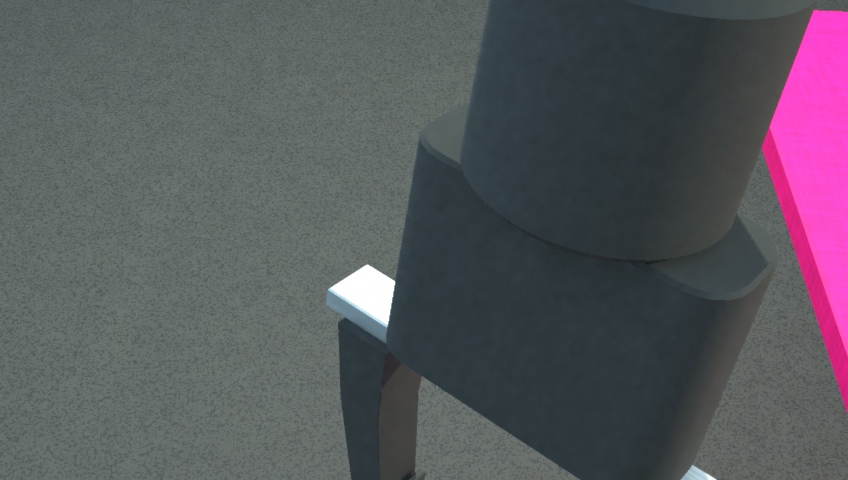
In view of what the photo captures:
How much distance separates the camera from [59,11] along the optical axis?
277.7cm

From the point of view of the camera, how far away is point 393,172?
7.486 feet

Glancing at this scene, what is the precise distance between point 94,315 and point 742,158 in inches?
72.96

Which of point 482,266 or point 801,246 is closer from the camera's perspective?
point 482,266

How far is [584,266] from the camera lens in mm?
218

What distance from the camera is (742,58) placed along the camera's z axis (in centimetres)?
18.2

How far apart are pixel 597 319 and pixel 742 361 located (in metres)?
1.748

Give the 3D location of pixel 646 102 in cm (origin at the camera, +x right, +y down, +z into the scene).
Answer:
(3.7, -2.3, 18.5)

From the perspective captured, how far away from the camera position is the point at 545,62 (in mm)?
189

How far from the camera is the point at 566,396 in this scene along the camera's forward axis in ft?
0.770

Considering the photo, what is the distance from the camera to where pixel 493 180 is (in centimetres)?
20.9

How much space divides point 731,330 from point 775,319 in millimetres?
1845

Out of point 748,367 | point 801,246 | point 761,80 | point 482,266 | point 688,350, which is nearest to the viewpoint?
point 761,80

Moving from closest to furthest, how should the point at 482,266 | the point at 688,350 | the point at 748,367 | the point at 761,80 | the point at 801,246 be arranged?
the point at 761,80 < the point at 688,350 < the point at 482,266 < the point at 801,246 < the point at 748,367

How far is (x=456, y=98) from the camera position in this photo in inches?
98.61

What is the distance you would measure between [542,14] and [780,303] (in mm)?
1921

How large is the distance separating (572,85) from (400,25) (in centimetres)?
262.1

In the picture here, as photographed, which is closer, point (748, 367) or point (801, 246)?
point (801, 246)

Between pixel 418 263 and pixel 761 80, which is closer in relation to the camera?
pixel 761 80

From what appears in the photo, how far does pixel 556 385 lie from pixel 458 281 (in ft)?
0.100

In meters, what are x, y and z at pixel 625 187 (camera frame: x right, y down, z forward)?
(0.035, -0.009, 0.195)

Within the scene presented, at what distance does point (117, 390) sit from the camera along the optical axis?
1803mm

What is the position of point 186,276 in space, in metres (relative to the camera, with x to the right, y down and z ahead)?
(-0.430, 0.066, 2.021)
